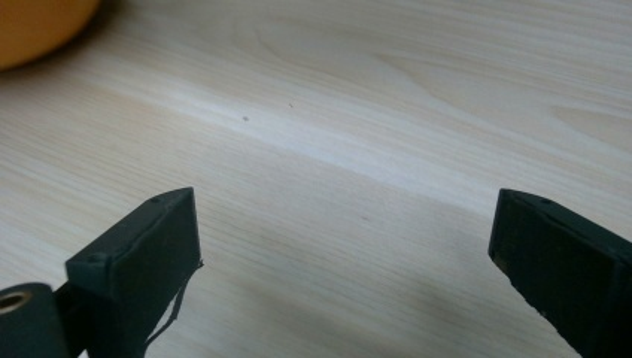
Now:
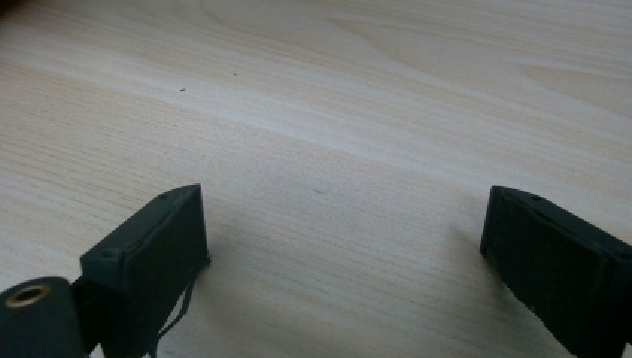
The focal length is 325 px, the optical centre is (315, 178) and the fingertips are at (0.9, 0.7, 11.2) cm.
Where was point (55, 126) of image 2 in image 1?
[139, 148]
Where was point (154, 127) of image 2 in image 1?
[221, 152]
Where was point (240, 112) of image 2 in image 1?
[297, 142]
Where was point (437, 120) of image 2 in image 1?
[471, 156]
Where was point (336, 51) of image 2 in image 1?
[381, 86]
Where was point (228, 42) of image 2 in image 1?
[284, 74]
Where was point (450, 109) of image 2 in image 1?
[484, 147]
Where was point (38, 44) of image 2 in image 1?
[121, 70]
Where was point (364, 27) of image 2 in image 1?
[407, 63]
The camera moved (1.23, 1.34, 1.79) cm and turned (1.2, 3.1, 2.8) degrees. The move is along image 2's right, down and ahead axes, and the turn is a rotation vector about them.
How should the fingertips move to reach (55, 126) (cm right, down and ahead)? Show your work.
Match in image 1: (139, 148)
Lens distortion: small
With the camera's turn undone = (139, 148) rotated by (-1.2, -3.1, -2.8) degrees = (115, 163)
Parallax in x = 115 - 55 = 60 px
Pixels from centre = 115 - 315 = -200 px
Depth = (focal length * move right - pixels from centre * move ahead) / parallax = (325 * 1.23 - (-200) * 1.79) / 60 = (399.75 - (-358)) / 60 = 757.75 / 60 = 12.6 cm
Right of the camera = (x - centre x) * depth / focal length = (55 - 315) * 12.6 / 325 = -10.1 cm
Down from the camera = (y - centre y) * depth / focal length = (126 - 178) * 12.6 / 325 = -2.0 cm
Offset = (right, down, depth) - fingertips = (-10.1, -2.0, 12.6) - (0.9, 0.7, 11.2) = (-11.0, -2.7, 1.4) cm
Is that point where the fingertips would close? no
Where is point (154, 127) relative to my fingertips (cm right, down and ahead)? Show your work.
Match in image 1: (221, 152)
Lens distortion: small
With the camera's turn undone = (221, 152) rotated by (-1.2, -3.1, -2.8) degrees = (201, 164)
Parallax in x = 201 - 154 = 47 px
Pixels from centre = 201 - 315 = -114 px
Depth = (focal length * move right - pixels from centre * move ahead) / parallax = (325 * 1.23 - (-114) * 1.79) / 47 = (399.75 - (-204.06)) / 47 = 603.81 / 47 = 12.8 cm
Right of the camera = (x - centre x) * depth / focal length = (154 - 315) * 12.8 / 325 = -6.3 cm
Down from the camera = (y - centre y) * depth / focal length = (127 - 178) * 12.8 / 325 = -2.0 cm
Offset = (right, down, depth) - fingertips = (-6.3, -2.0, 12.8) - (0.9, 0.7, 11.2) = (-7.2, -2.7, 1.6) cm
Is that point where the fingertips would close? no
